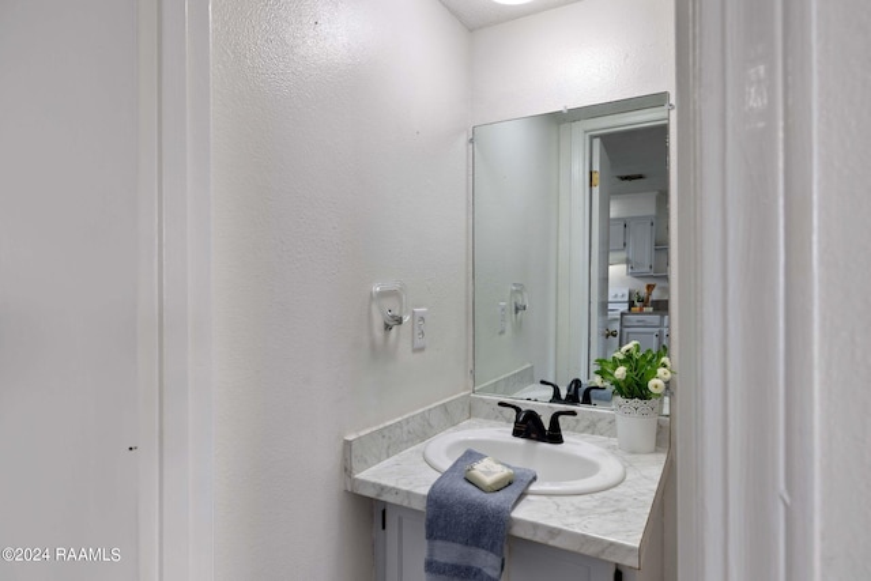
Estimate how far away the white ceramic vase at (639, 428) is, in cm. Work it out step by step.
Edge pixels: (636, 398), (636, 454)
True size ≈ 15.8 cm
Size in pixels = 454 - 398 = 56 px
Focal length ≈ 460 px
Distance from the camera = focal length · true size / size in pixels = 460 · 15.8 / 56 = 129.8 cm
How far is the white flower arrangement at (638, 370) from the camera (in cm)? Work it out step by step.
Edge pixels: (594, 372), (673, 372)
True size ≈ 23.3 cm
Size in pixels = 673 - 594 = 79 px
Distance from the camera = focal length · true size / size in pixels = 460 · 23.3 / 79 = 135.7 cm
